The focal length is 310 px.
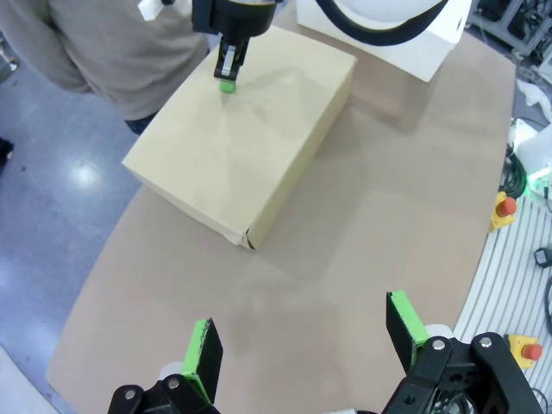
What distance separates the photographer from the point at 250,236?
404 millimetres

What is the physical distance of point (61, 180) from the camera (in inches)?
57.82

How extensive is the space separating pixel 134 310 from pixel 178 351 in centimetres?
10.1

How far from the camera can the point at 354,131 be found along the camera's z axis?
54.9 cm

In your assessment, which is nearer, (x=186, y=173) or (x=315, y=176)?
(x=186, y=173)

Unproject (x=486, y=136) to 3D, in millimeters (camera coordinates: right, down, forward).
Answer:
(437, -187, 554)

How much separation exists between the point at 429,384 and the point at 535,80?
104.64 inches

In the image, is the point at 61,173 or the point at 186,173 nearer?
the point at 186,173

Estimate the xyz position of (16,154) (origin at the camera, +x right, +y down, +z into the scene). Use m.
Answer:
(-1.779, -0.461, 1.507)

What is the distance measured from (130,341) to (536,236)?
954mm

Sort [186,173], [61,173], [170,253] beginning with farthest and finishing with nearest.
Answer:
[61,173]
[170,253]
[186,173]

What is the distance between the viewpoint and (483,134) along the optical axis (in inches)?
21.82

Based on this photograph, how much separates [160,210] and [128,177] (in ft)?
3.776

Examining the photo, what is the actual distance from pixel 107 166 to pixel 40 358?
1144 millimetres

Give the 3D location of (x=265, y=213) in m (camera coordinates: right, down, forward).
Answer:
(-0.023, -0.013, 0.411)

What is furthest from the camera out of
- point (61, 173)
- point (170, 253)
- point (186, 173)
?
point (61, 173)

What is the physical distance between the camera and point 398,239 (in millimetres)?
500

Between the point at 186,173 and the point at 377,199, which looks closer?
the point at 186,173

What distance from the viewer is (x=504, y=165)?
647 millimetres

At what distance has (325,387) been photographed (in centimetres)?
44.2

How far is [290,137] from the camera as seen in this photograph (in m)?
0.411

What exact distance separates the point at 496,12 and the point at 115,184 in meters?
2.815

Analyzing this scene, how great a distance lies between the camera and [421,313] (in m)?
0.469
